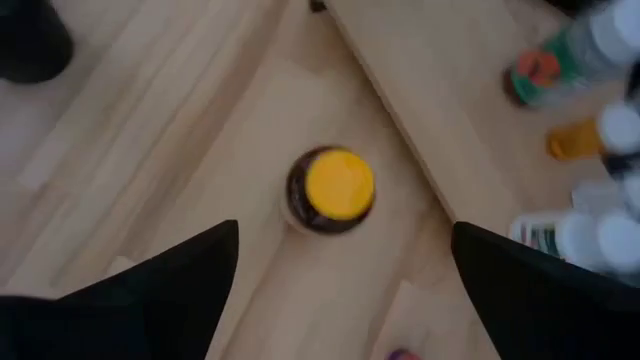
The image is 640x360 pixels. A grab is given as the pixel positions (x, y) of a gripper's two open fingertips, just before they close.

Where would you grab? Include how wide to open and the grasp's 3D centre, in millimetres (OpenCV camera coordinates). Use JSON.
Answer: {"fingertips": [[295, 146], [360, 240]], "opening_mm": 88, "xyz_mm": [4, 8, 250]}

